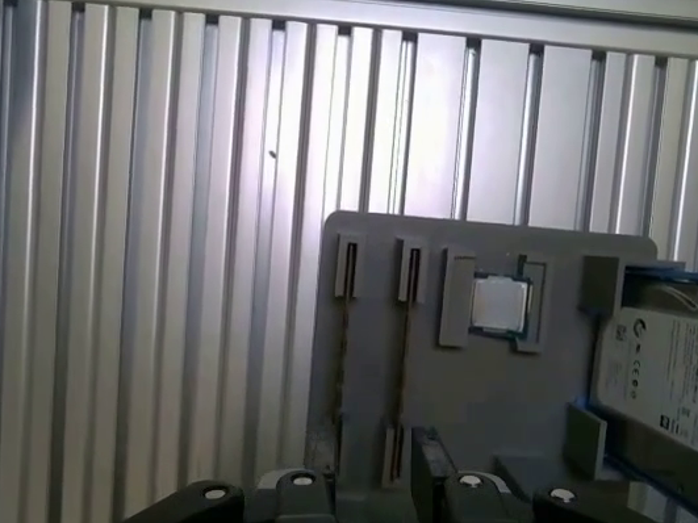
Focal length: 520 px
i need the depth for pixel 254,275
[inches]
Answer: 12.6 inches
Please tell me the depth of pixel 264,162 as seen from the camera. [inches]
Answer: 12.5 inches
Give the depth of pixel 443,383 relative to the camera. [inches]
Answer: 12.5 inches
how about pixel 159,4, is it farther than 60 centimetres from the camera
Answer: no
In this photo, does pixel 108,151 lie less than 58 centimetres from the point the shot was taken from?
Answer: yes
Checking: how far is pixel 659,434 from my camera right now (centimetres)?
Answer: 25.4 centimetres
